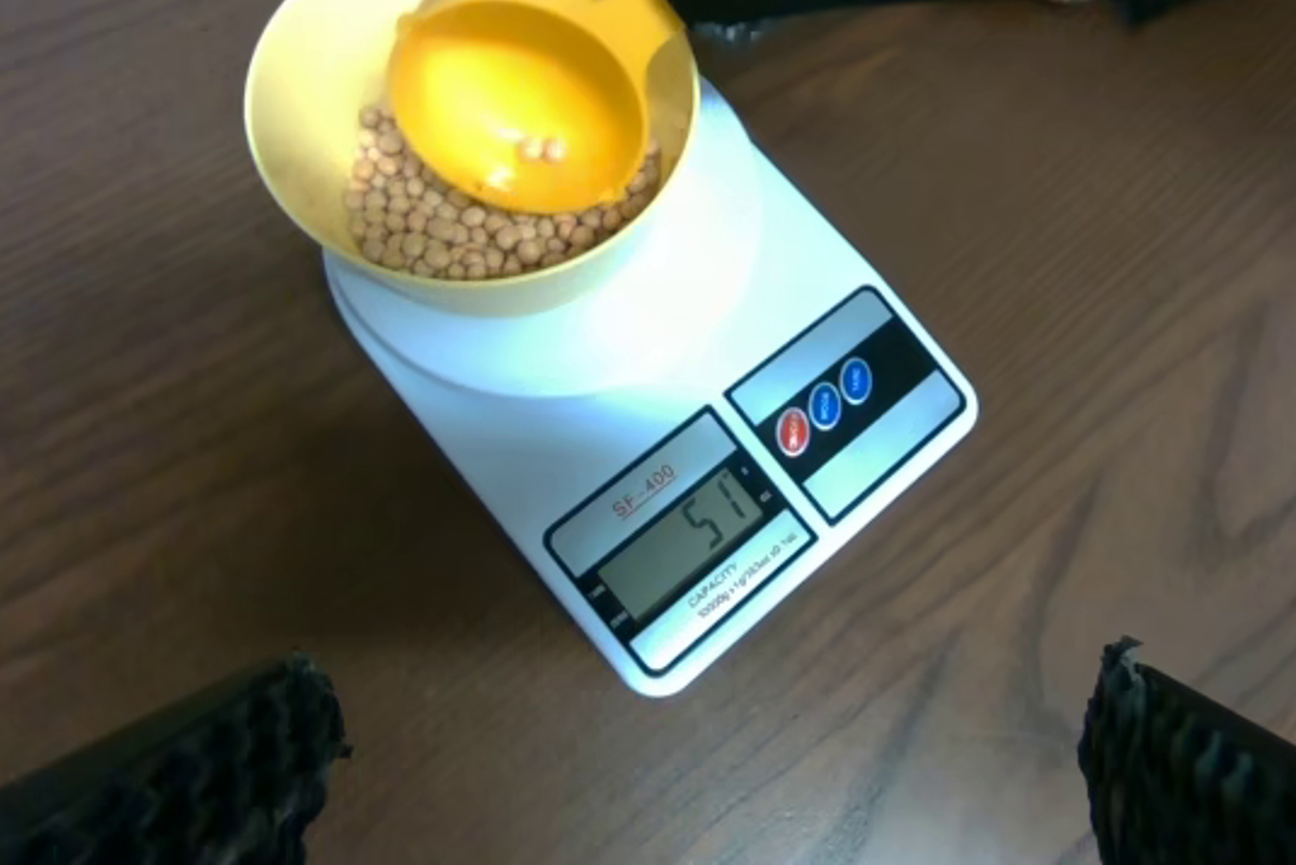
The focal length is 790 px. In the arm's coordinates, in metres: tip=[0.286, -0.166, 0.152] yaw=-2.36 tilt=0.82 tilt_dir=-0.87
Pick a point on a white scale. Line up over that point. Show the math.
White scale: pixel (662, 391)
Spot straight below the gripper: (666, 719)
Error right in the image ≈ -0.006 m
Error up in the image ≈ 0.099 m
Image right, in the arm's axes = (cos(yaw), sin(yaw)) = (cos(-2.36), sin(-2.36)) = (-0.710, -0.704)
Image up, in the arm's axes = (-sin(yaw), cos(yaw)) = (0.704, -0.710)
Move = error right * image right + error up * image up = -0.006 * (-0.710, -0.704) + 0.099 * (0.704, -0.710) = (0.074, -0.066) m
Goal = tip + move = (0.286, -0.166) + (0.074, -0.066) = (0.360, -0.232) m
Length of the move = sqrt(0.074^2 + (-0.066)^2) = 0.099 m
Lined up to begin with (within 0.02 m)? 0.099 >= 0.02, so no
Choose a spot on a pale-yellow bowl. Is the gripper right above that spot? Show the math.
Pale-yellow bowl: pixel (301, 161)
Spot straight below the gripper: (666, 719)
Error right in the image ≈ -0.107 m
Error up in the image ≈ 0.140 m
Image right, in the arm's axes = (cos(yaw), sin(yaw)) = (cos(-2.36), sin(-2.36)) = (-0.710, -0.704)
Image up, in the arm's axes = (-sin(yaw), cos(yaw)) = (0.704, -0.710)
Move = error right * image right + error up * image up = -0.107 * (-0.710, -0.704) + 0.140 * (0.704, -0.710) = (0.175, -0.024) m
Goal = tip + move = (0.286, -0.166) + (0.175, -0.024) = (0.461, -0.190) m
Length of the move = sqrt(0.175^2 + (-0.024)^2) = 0.177 m
Lined up (within 0.02 m)? 0.177 >= 0.02, so no
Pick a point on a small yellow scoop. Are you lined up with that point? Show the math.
Small yellow scoop: pixel (531, 102)
Spot straight below the gripper: (666, 719)
Error right in the image ≈ -0.047 m
Error up in the image ≈ 0.164 m
Image right, in the arm's axes = (cos(yaw), sin(yaw)) = (cos(-2.36), sin(-2.36)) = (-0.710, -0.704)
Image up, in the arm's axes = (-sin(yaw), cos(yaw)) = (0.704, -0.710)
Move = error right * image right + error up * image up = -0.047 * (-0.710, -0.704) + 0.164 * (0.704, -0.710) = (0.149, -0.083) m
Goal = tip + move = (0.286, -0.166) + (0.149, -0.083) = (0.435, -0.249) m
Length of the move = sqrt(0.149^2 + (-0.083)^2) = 0.171 m
Lined up (within 0.02 m)? 0.171 >= 0.02, so no
